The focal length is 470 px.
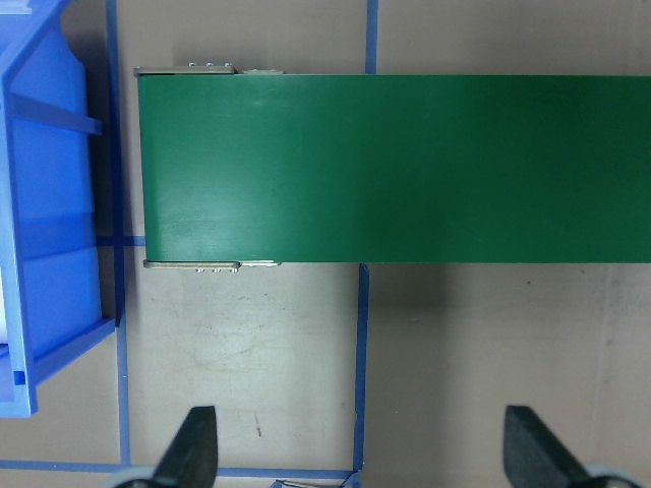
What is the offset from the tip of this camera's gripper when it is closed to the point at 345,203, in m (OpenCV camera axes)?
(0.001, -0.090, 0.222)

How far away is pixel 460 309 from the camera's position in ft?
1.493

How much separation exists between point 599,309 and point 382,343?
8.36 inches

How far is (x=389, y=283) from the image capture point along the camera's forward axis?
1.482 feet

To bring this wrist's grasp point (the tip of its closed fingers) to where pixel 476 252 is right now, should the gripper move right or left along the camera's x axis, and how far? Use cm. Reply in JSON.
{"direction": "right", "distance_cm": 10.8}

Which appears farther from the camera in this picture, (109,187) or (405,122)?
(109,187)

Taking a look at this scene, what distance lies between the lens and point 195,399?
1.531 feet

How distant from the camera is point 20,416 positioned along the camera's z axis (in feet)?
1.064

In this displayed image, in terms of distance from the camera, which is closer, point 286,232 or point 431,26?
point 286,232

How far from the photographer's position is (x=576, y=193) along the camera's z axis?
1.230 feet

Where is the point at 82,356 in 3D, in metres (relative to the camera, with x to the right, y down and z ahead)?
(-0.243, 0.111, 0.461)

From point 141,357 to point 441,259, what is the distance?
0.303m

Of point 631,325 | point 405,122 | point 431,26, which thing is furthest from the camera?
point 631,325

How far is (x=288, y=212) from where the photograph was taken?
0.383 meters

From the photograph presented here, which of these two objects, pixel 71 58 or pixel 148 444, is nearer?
pixel 71 58

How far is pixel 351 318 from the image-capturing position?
1.497ft

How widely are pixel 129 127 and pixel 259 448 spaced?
13.24 inches

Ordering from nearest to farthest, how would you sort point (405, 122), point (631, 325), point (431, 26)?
point (405, 122), point (431, 26), point (631, 325)

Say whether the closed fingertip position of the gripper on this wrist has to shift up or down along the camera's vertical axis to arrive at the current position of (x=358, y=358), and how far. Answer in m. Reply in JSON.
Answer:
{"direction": "down", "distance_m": 0.055}

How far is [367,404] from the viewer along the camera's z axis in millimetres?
467

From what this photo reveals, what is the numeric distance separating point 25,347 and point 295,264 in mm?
223

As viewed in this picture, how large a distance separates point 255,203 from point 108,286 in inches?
7.24

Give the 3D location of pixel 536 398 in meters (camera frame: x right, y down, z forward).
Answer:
(0.205, 0.154, 0.466)

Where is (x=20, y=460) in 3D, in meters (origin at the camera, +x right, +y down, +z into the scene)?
(-0.315, 0.221, 0.476)

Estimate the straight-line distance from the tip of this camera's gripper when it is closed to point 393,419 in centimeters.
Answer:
33.4

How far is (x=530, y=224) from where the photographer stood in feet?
1.248

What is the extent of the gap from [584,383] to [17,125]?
0.535m
